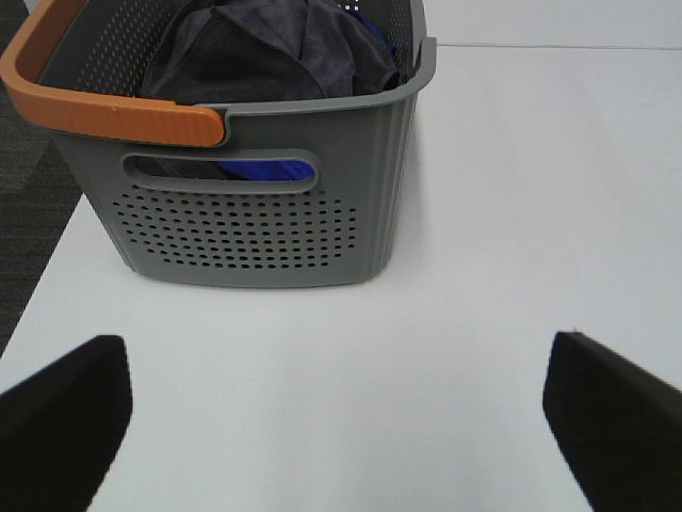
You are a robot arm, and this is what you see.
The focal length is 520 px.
Prompt: Say which is nearer to the lens: the towel at (256, 52) or the orange handle at (107, 107).
Response: the orange handle

Prompt: Now determine: point (359, 348) or point (606, 236), which is farther from the camera?
Response: point (606, 236)

Prompt: How far into the scene is point (658, 81), counting from the camera?
Response: around 64.3 centimetres

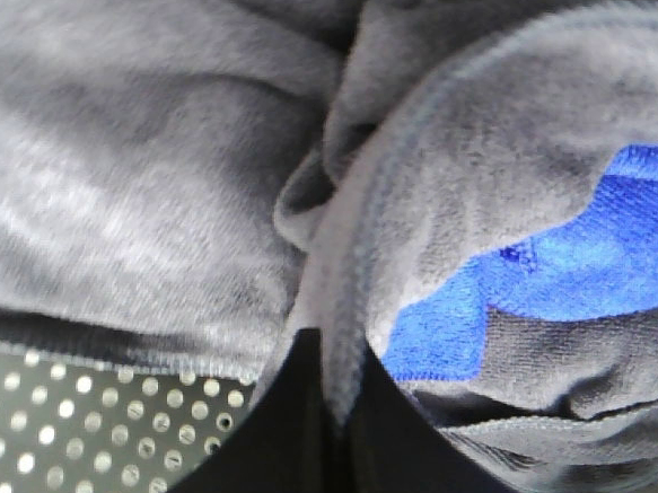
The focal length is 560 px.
Prompt: Say which is nearer to the lens: the blue cloth at (578, 260) or the perforated grey basket at (60, 429).
Response: the blue cloth

Prompt: Now determine: point (395, 492) or the dark grey terry towel at (139, 179), which is farther from the camera?
Response: the dark grey terry towel at (139, 179)

Prompt: How far into the scene is point (0, 185), counting from the camera?
Response: around 14.1 centimetres

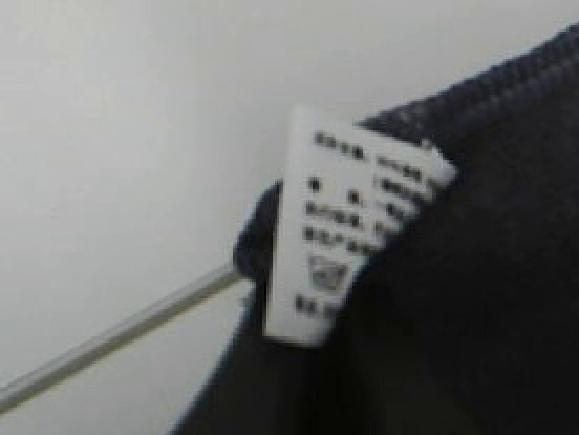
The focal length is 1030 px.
Prompt: Say which is nearer to the lens: point (78, 406) or the printed white tag at (338, 223).
Response: the printed white tag at (338, 223)

Prompt: How far into the scene is point (61, 299), counting from the camera?
Response: around 21.4 centimetres

